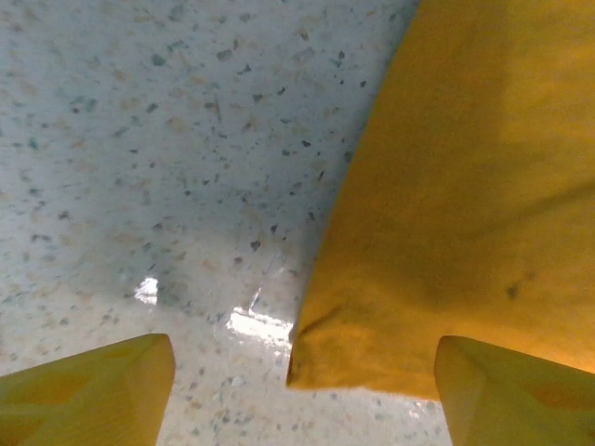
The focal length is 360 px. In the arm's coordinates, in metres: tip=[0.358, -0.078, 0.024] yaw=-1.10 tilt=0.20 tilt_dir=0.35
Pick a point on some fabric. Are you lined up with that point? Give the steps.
Fabric: at (461, 232)
Where the gripper would land: (301, 327)
Gap right in the picture ≈ 0.043 m
Gap up in the picture ≈ 0.029 m
Picture right, in the arm's axes = (cos(yaw), sin(yaw)) = (cos(-1.10), sin(-1.10)) = (0.454, -0.891)
Picture up, in the arm's axes = (-sin(yaw), cos(yaw)) = (0.891, 0.454)
Move = gap right × picture right + gap up × picture up = 0.043 × (0.454, -0.891) + 0.029 × (0.891, 0.454) = (0.045, -0.025) m
Goal = tip + move = (0.358, -0.078) + (0.045, -0.025) = (0.403, -0.103) m
Length of the move = √(0.045² + (-0.025)²) = 0.051 m
Lined up (within 0.02 m)? 0.051 ≥ 0.02, so no
